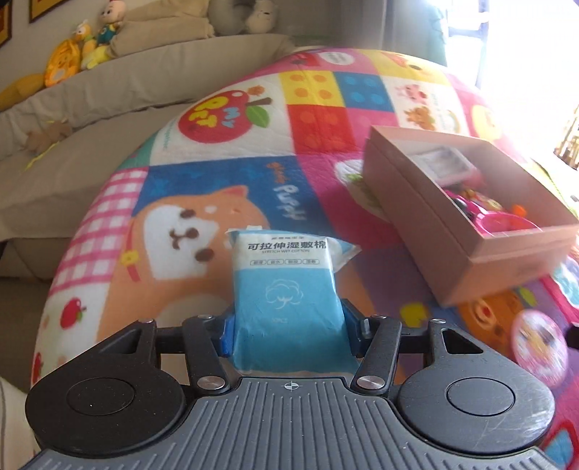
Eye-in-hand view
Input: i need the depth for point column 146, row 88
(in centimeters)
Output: 90.2 centimeters
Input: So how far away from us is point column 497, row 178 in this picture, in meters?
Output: 0.289 meters
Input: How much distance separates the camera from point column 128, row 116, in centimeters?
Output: 87.6 centimeters
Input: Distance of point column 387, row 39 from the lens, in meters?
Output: 0.647 meters
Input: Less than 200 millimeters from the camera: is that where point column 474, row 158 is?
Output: No
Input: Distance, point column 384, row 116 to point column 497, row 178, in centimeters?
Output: 22.2 centimeters
